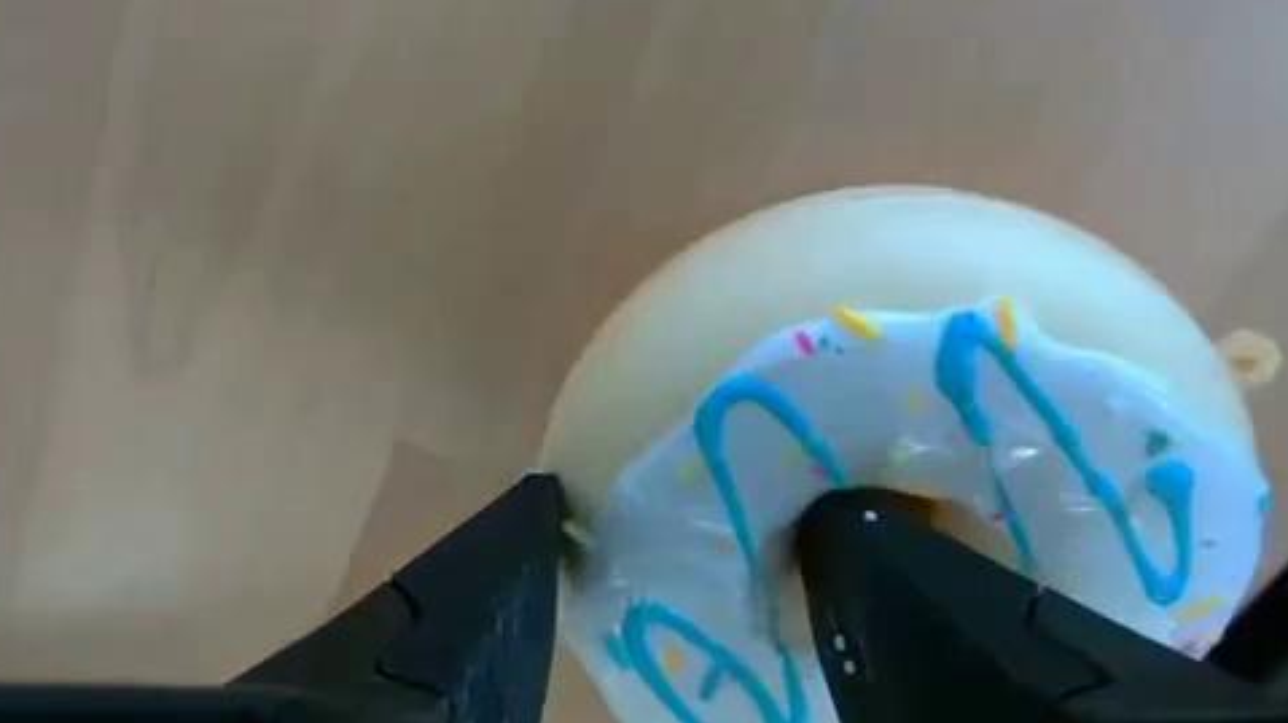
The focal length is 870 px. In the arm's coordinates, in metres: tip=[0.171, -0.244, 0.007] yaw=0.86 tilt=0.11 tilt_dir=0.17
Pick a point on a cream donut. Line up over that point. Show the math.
Cream donut: at (918, 485)
Spot straight below the gripper: (653, 508)
Error right in the image ≈ 0.026 m
Error up in the image ≈ 0.012 m
Image right, in the arm's axes = (cos(yaw), sin(yaw)) = (cos(0.86), sin(0.86)) = (0.652, 0.758)
Image up, in the arm's axes = (-sin(yaw), cos(yaw)) = (-0.758, 0.652)
Move = error right × image right + error up × image up = 0.026 × (0.652, 0.758) + 0.012 × (-0.758, 0.652) = (0.008, 0.028) m
Target = tip + move = (0.171, -0.244) + (0.008, 0.028) = (0.179, -0.216) m
Distance to move = √(0.008² + 0.028²) = 0.029 m
Lined up before moving (within 0.02 m)? 0.029 ≥ 0.02, so no
